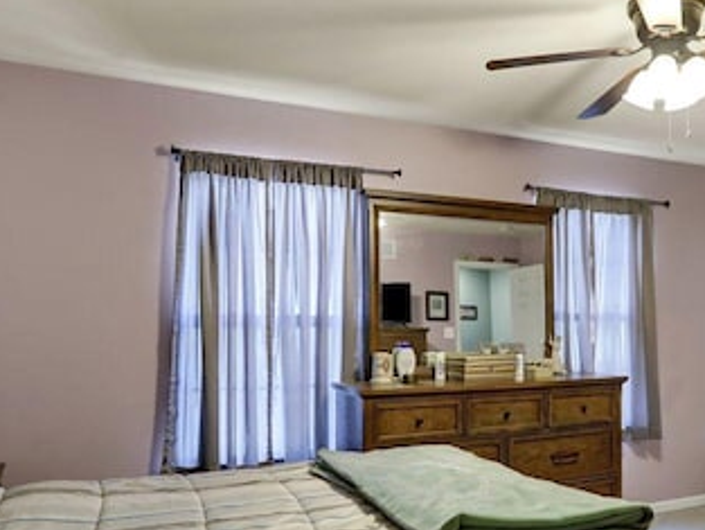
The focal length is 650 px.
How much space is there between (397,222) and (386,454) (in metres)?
1.84

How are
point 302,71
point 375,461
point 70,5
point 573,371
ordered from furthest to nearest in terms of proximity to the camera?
point 573,371 > point 302,71 > point 70,5 > point 375,461

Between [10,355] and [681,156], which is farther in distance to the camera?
[681,156]

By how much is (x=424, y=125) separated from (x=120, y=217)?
5.81 ft

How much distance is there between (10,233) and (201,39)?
129cm

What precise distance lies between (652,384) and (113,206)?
3526 mm

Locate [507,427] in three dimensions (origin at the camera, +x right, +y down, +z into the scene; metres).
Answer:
(0.87, 0.90, 3.45)

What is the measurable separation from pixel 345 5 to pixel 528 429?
2328 mm

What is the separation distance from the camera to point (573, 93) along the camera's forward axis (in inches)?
131

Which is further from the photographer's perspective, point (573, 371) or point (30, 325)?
point (573, 371)

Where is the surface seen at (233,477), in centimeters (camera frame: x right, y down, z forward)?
(-39, 72, 225)

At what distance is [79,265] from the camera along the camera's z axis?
3413mm

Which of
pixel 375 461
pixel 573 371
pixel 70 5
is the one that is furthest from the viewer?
pixel 573 371

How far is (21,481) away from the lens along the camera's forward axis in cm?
325

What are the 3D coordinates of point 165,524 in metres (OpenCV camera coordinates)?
(-0.48, 0.69, 1.77)

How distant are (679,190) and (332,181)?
8.75ft

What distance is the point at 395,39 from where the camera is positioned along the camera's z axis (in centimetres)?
287

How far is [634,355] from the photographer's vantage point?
14.2 feet

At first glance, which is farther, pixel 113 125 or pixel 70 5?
pixel 113 125

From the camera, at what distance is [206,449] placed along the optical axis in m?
3.38

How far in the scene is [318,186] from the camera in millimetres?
3736

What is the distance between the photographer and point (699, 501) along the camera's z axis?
4.38 meters

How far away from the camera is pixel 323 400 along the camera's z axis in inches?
144
